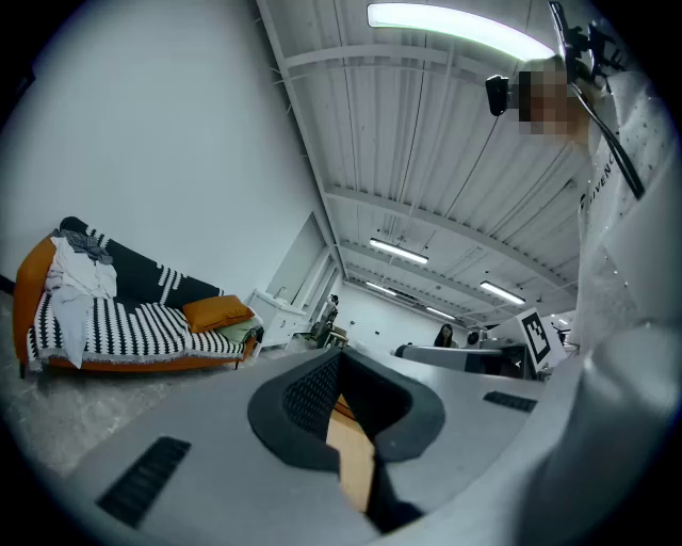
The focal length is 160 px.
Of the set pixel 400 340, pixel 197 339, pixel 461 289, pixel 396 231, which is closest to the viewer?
pixel 197 339

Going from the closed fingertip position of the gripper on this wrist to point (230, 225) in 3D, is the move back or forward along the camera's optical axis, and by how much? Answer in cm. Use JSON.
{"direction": "forward", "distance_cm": 131.3}

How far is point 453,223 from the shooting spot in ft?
6.456

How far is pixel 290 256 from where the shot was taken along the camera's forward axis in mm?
2933

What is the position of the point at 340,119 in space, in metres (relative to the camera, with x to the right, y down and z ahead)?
(0.013, -1.711, 1.446)

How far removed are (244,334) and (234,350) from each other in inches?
6.21

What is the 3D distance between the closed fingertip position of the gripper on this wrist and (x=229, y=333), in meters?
1.431

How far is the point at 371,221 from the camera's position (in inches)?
116.34

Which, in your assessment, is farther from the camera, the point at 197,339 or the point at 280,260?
the point at 280,260

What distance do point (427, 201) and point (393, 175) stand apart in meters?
0.596

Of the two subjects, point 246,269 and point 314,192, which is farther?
point 314,192

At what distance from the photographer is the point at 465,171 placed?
1322mm

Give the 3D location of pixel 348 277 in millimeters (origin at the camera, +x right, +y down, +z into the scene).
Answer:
(317, 291, 5249)

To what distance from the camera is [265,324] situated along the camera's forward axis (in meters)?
1.932

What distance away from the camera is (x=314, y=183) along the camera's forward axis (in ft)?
8.214

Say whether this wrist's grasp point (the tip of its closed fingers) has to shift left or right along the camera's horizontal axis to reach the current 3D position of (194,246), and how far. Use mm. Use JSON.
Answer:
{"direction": "left", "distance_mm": 1294}

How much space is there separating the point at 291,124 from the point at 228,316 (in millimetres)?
2211

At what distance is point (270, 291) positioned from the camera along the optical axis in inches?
106.46

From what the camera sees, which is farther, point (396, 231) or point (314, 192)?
point (396, 231)

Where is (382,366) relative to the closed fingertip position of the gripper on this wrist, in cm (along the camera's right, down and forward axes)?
(1.5, -0.2, -3.4)

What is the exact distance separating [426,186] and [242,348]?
2.701 m

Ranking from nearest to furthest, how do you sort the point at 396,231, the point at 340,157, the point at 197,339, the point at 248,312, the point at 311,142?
the point at 197,339 < the point at 248,312 < the point at 311,142 < the point at 340,157 < the point at 396,231

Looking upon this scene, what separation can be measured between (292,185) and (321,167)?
0.516 meters

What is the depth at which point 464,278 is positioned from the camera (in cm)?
308.8

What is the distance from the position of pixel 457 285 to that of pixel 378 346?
9.573 ft

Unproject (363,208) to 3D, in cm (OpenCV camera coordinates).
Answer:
(43.6, -107.5, 272.6)

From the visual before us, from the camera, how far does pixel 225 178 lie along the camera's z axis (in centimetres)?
117.2
